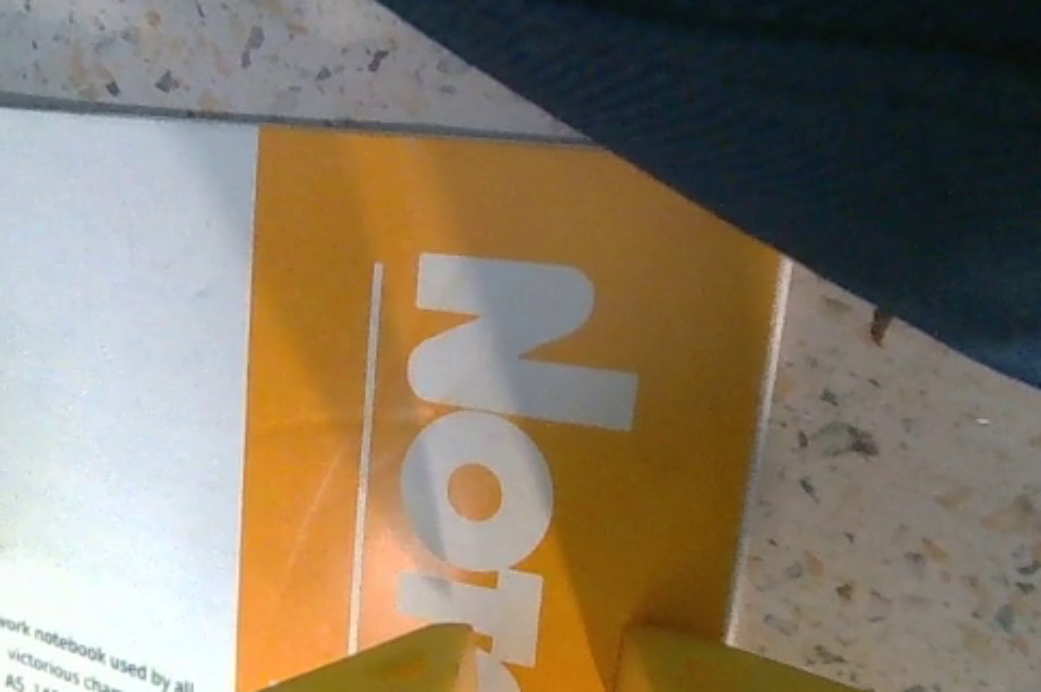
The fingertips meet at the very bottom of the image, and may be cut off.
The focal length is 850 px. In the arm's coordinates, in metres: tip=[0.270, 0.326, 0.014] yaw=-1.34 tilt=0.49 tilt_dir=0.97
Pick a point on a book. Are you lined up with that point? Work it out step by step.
Book: at (226, 405)
Spot straight below the gripper: (553, 664)
Gap right in the image ~ -0.044 m
Gap up in the image ~ 0.027 m
Image right, in the arm's axes = (cos(yaw), sin(yaw)) = (cos(-1.34), sin(-1.34)) = (0.229, -0.973)
Image up, in the arm's axes = (-sin(yaw), cos(yaw)) = (0.973, 0.229)
Move = gap right * image right + gap up * image up = -0.044 * (0.229, -0.973) + 0.027 * (0.973, 0.229) = (0.016, 0.049) m
Target = tip + move = (0.270, 0.326) + (0.016, 0.049) = (0.286, 0.375) m
Length of the move = sqrt(0.016**2 + 0.049**2) = 0.052 m
Lined up (within 0.02 m)? 0.052 >= 0.02, so no
